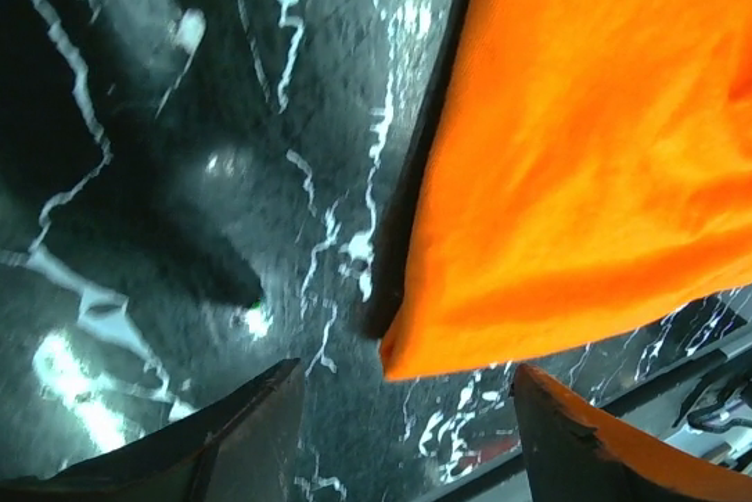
* **the orange cloth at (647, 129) horizontal side vs hand:** Right.
* **the orange cloth along-axis offset from the jaw tips:** 65 mm.
